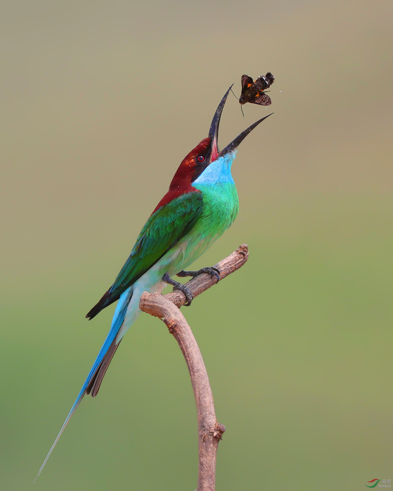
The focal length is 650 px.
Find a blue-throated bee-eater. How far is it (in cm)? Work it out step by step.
Pixel: (171, 240)
Edge pixels: (38, 473), (266, 117)
Apparent size = sqrt((266 - 38)^2 + (473 - 117)^2) = 423 px
True size: about 27.5 cm
Depth = focal length * true size / apparent size = 650 * 27.5 / 423 = 42.3 cm
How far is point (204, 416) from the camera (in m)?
0.32
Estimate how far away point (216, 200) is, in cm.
42.2
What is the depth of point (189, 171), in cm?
43.1
